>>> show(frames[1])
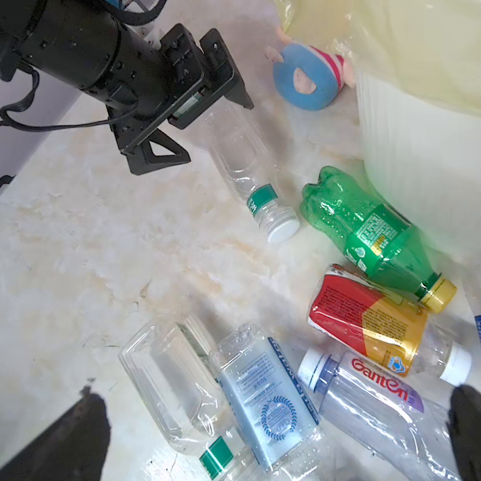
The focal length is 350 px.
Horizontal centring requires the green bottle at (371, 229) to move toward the left.
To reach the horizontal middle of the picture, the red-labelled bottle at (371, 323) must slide left.
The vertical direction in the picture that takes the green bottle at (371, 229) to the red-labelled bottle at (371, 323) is down.
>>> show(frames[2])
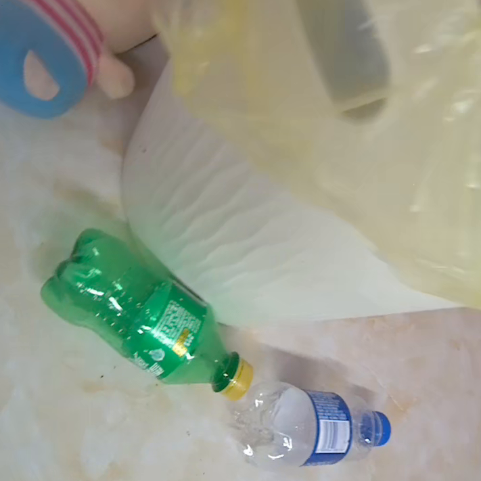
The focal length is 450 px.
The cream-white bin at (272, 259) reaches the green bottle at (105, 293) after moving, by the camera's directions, 10.6 centimeters left, 2.0 centimeters down and 5.2 centimeters forward.
